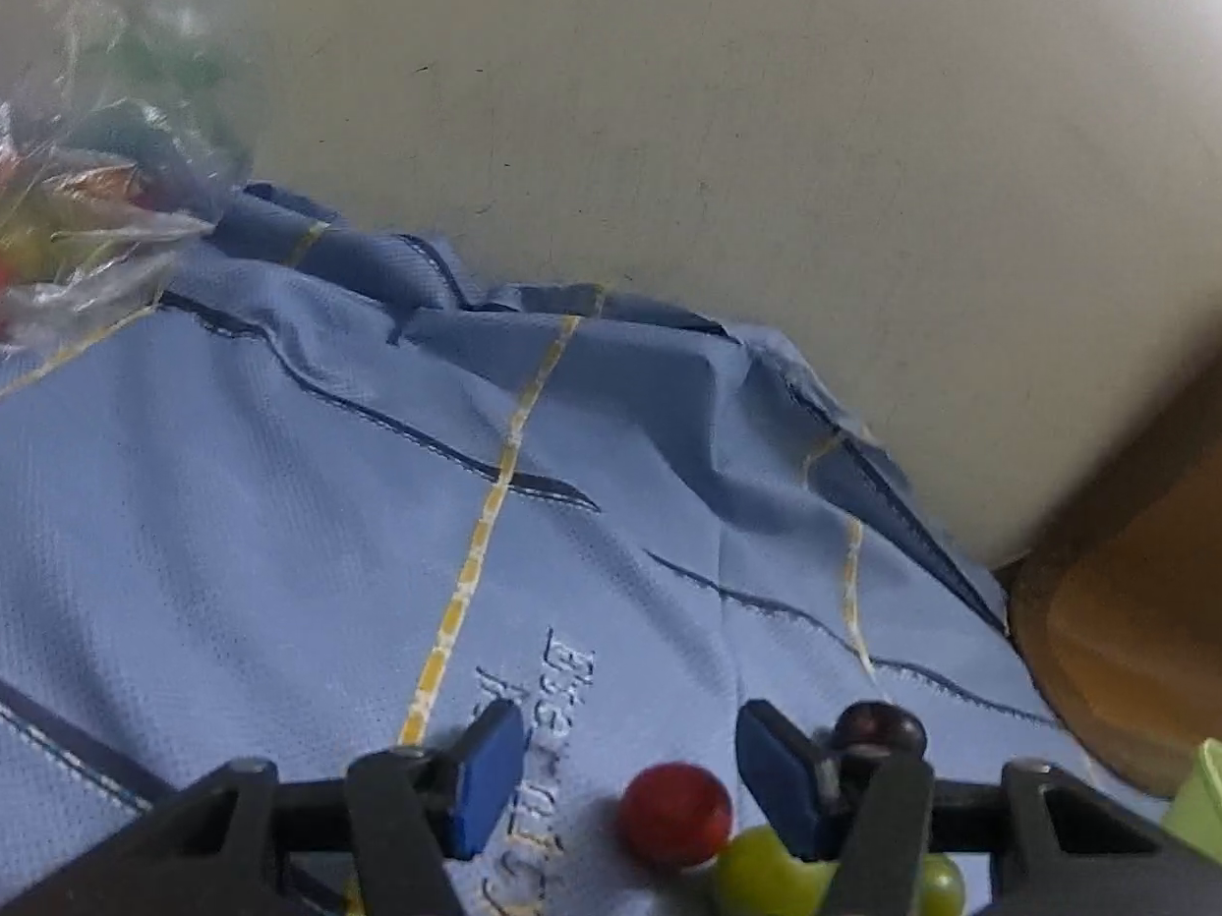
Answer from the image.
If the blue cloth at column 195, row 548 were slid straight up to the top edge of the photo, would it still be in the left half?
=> Yes
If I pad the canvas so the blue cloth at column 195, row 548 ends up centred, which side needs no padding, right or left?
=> Right
